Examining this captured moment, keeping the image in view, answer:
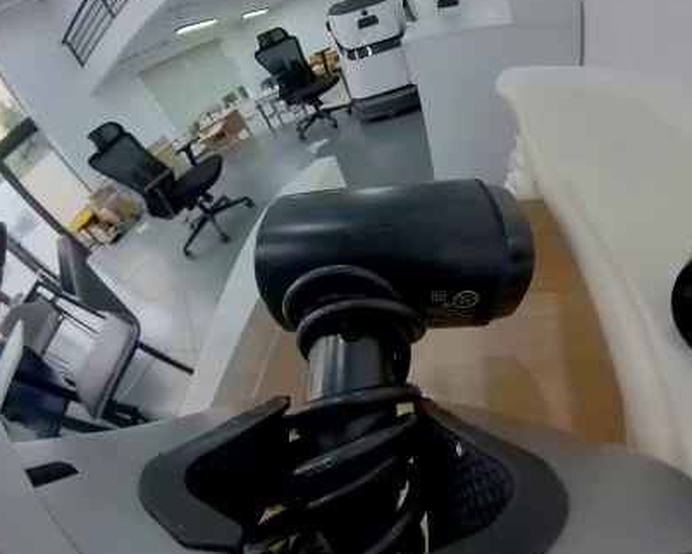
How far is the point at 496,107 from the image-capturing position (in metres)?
0.746

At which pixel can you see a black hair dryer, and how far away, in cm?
(393, 258), 10.2 cm

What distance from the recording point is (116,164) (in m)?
1.275

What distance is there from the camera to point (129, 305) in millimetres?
1793

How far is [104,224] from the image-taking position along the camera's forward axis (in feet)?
11.194

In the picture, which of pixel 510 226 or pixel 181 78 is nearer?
pixel 510 226

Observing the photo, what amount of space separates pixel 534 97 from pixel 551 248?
13.2 centimetres

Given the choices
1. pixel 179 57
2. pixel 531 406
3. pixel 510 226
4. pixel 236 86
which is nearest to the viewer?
pixel 510 226

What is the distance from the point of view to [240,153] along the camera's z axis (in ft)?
9.871

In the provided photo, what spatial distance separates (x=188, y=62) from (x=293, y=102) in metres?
3.759

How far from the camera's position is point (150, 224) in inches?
110.05

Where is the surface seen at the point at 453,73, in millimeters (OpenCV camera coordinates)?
(364, -687, 706)

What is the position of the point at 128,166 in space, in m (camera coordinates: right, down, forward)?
(-1.442, -0.734, 1.343)

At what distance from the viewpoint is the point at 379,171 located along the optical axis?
1.602 m

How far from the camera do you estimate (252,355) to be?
159mm

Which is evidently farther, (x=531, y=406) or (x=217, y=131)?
(x=217, y=131)

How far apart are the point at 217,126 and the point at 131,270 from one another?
1.861 metres

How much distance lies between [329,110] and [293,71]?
1.840 ft
